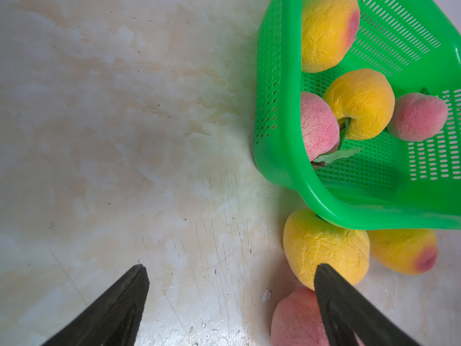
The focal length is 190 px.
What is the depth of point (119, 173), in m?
0.156
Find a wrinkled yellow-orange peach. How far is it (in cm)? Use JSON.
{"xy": [358, 97], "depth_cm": 21.0}
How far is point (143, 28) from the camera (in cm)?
17.9
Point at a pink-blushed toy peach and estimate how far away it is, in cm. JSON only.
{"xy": [420, 116], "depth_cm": 28.1}
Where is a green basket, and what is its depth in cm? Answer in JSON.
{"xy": [404, 185], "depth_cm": 33.3}
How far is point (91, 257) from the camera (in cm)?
14.2
